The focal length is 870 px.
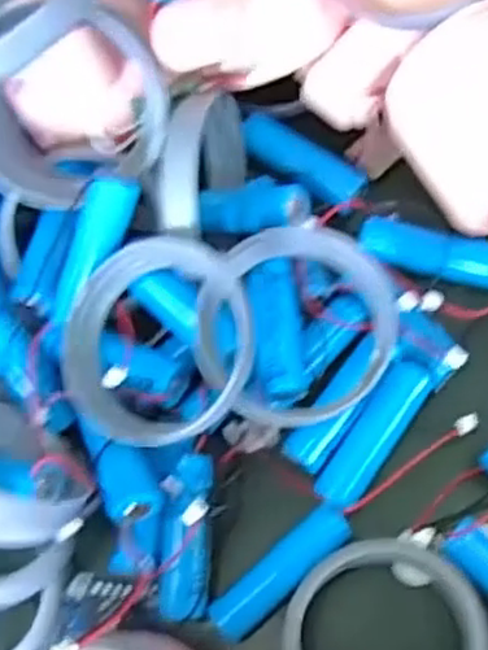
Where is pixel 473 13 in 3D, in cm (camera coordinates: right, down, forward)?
(6.9, -9.3, 26.0)

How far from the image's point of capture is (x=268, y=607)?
0.26 m

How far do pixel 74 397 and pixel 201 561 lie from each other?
62mm

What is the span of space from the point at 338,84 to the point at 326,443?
117mm

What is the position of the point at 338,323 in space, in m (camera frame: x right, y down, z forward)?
(0.030, 0.000, 0.277)

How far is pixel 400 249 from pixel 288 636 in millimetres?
126

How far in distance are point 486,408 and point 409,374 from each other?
2.8 centimetres

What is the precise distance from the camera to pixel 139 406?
0.850 ft

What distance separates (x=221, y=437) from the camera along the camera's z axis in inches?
11.05

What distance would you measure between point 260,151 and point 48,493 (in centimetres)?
13.6

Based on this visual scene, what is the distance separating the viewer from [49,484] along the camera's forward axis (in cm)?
25.9

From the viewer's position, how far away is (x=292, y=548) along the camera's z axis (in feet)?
0.86

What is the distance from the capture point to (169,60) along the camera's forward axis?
0.866 feet

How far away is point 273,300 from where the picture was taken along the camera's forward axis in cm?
26.7

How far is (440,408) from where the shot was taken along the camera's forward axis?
0.28 meters

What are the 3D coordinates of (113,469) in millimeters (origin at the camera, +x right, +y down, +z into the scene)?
(-37, 42, 252)

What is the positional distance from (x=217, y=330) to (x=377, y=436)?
0.198 ft

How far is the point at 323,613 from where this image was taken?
0.893ft
